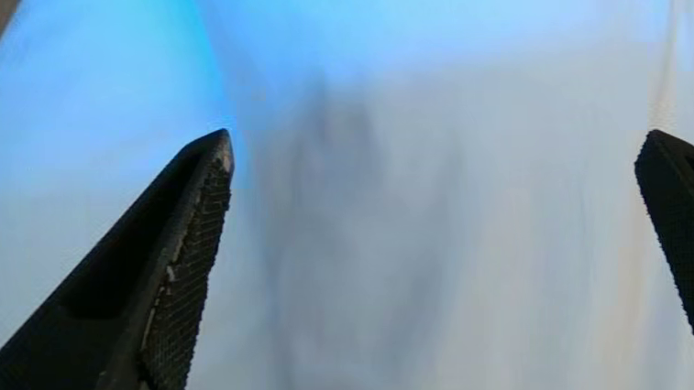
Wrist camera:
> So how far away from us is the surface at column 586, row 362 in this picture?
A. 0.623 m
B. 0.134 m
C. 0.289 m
C
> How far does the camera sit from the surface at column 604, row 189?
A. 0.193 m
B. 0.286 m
B
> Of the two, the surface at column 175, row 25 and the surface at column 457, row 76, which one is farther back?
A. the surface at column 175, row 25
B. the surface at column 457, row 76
A
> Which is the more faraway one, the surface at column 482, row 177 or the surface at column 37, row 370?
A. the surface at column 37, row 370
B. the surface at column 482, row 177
B
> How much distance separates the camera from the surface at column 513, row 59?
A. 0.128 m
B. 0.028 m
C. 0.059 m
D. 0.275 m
D
